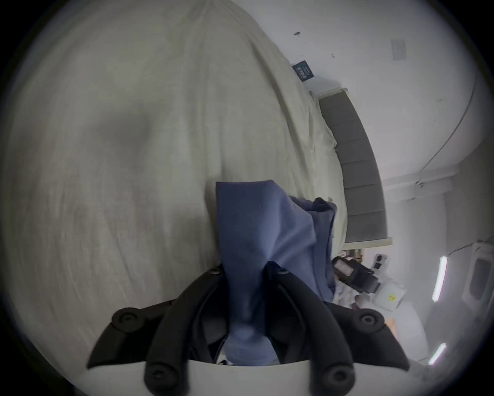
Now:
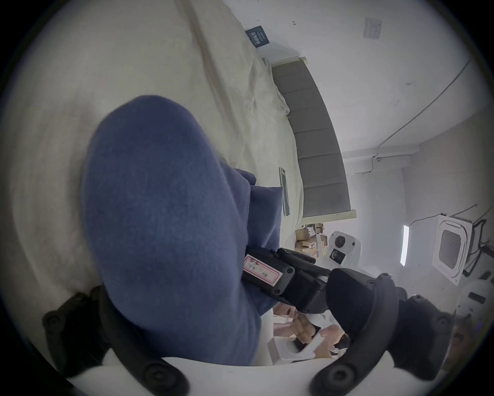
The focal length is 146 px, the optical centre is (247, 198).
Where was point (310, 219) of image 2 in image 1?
[351, 245]
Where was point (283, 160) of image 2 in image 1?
[332, 190]
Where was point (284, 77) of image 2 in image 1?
[330, 110]
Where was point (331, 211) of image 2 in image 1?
[370, 237]
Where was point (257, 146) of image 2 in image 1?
[316, 182]
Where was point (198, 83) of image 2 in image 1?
[290, 146]
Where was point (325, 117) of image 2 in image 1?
[367, 149]
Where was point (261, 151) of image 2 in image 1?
[318, 185]
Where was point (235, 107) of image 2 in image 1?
[305, 157]
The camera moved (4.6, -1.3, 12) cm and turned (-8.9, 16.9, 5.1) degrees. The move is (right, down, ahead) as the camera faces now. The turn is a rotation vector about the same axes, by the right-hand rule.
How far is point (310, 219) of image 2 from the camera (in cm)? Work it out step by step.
Match in image 1: (351, 245)
Lens distortion: too large to triangulate
Depth by eye ≈ 76.9 cm
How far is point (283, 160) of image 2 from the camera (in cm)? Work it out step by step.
Match in image 1: (332, 190)
Lens distortion: too large to triangulate
Depth by eye ≈ 53.6 cm
